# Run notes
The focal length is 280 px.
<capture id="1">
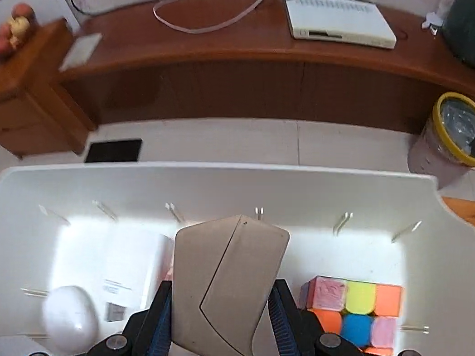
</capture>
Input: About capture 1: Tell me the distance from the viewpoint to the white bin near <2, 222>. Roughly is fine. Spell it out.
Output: sixteen centimetres
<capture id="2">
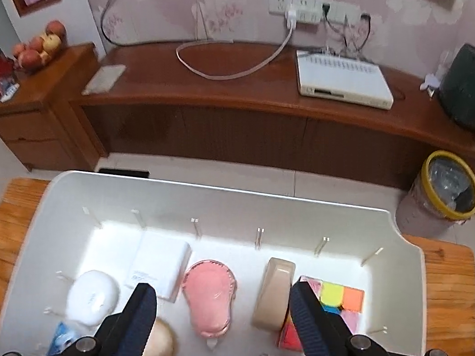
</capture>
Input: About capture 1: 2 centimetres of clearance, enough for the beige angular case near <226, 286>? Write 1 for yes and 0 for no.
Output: 0
